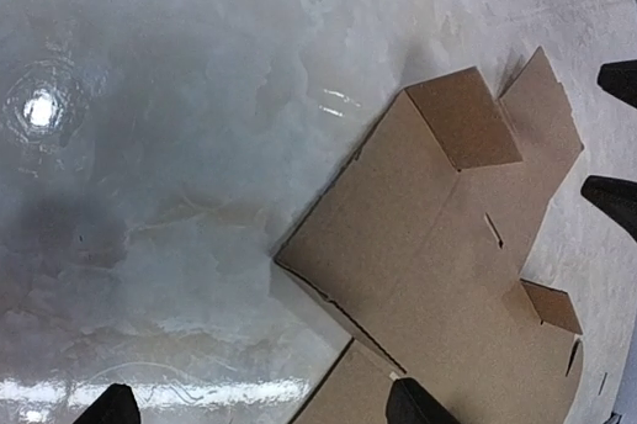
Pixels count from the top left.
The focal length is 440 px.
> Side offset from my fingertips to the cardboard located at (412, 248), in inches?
3.0 in right
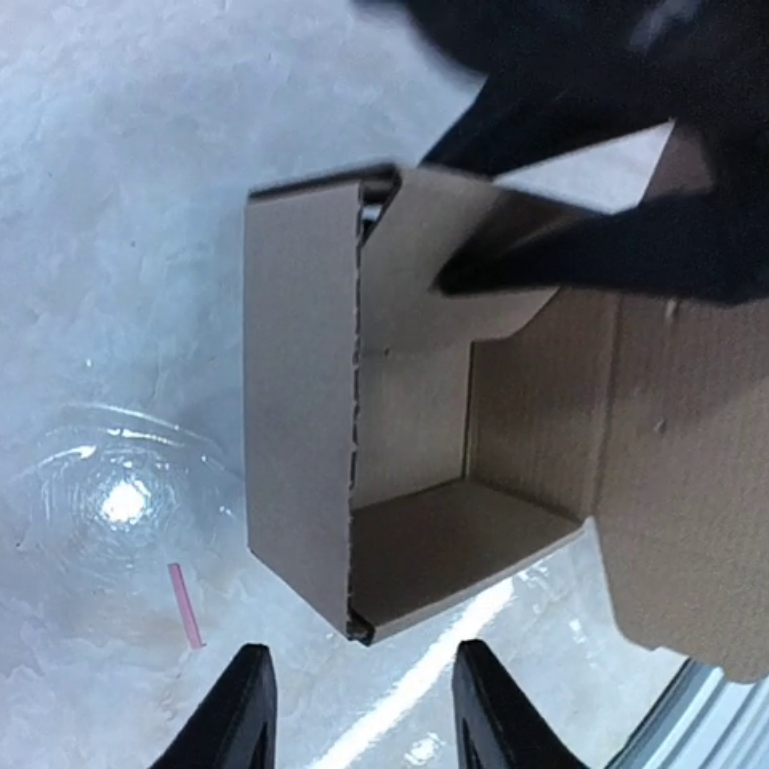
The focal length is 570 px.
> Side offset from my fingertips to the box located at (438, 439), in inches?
1.2 in right
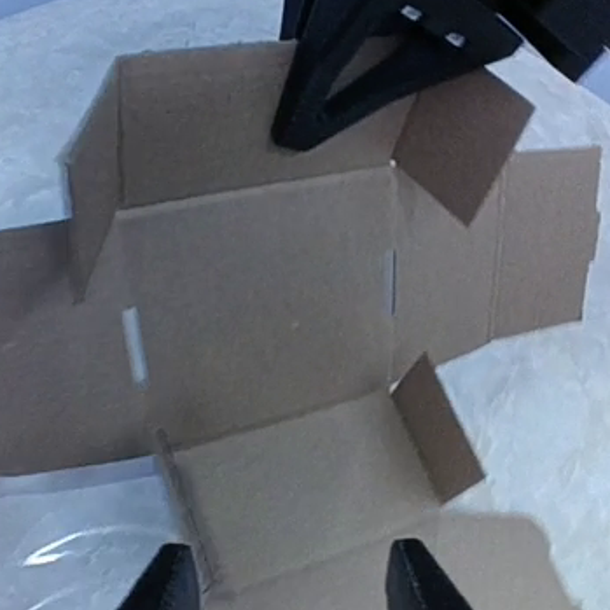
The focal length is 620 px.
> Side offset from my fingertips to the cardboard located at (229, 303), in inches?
0.8 in left
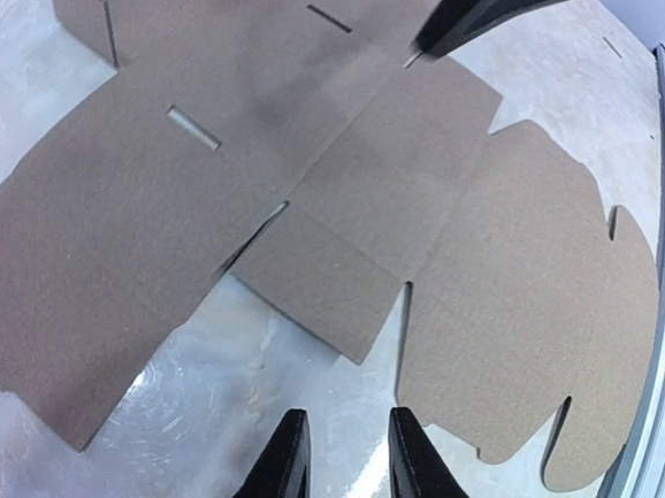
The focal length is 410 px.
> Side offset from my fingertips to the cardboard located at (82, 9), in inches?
4.8 in left
